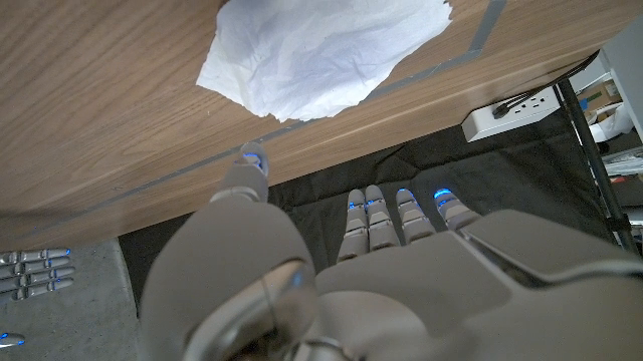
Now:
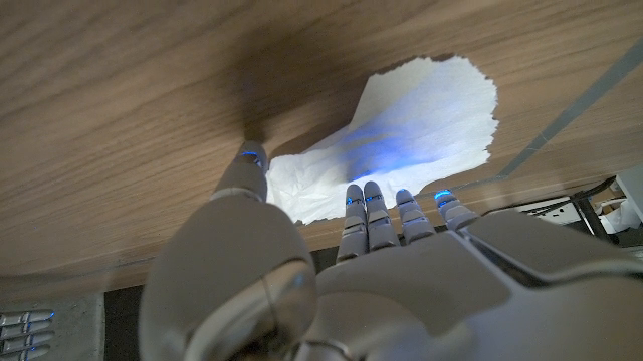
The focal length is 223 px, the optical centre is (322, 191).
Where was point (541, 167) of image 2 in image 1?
[515, 36]
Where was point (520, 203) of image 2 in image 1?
[503, 97]
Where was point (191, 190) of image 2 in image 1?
[151, 75]
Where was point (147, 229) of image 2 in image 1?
[126, 140]
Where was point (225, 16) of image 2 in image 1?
out of view
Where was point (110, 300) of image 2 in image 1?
[125, 245]
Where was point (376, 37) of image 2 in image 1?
out of view
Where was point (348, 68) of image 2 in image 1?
out of view
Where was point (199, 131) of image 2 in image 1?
out of view
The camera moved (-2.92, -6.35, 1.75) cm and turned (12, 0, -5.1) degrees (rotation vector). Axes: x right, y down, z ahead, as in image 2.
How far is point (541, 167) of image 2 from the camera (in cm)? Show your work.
Same point in image 1: (515, 36)
Lens distortion: small, but non-square pixels can throw off triangulation
Depth ≈ 27.6 cm
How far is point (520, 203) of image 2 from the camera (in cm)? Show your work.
Same point in image 1: (503, 97)
Lens distortion: small, but non-square pixels can throw off triangulation
Depth ≈ 43.9 cm
